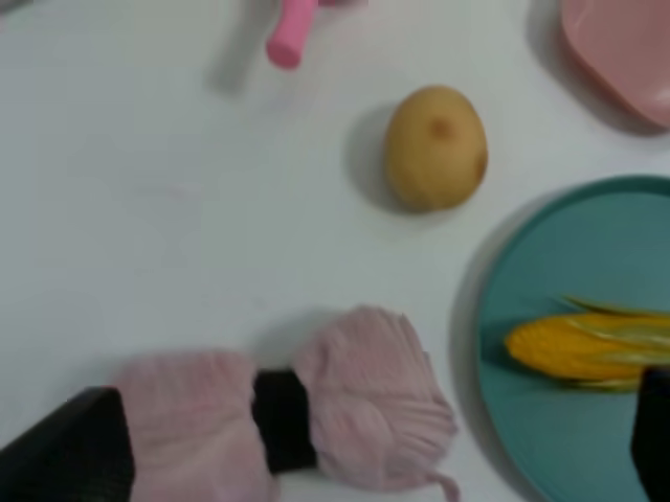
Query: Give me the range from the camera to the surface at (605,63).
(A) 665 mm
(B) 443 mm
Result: (B) 443 mm
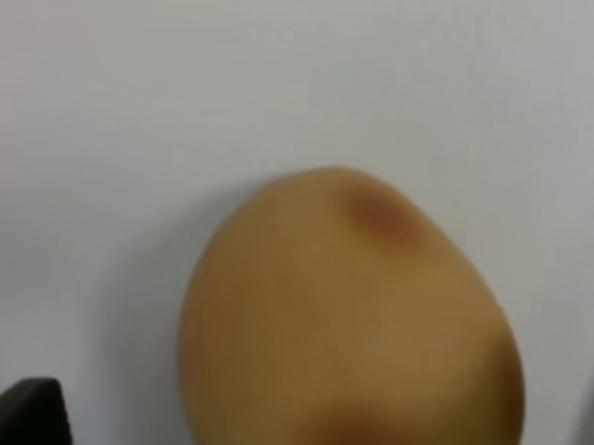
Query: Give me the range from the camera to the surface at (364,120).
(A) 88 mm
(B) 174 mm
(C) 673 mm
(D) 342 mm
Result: (B) 174 mm
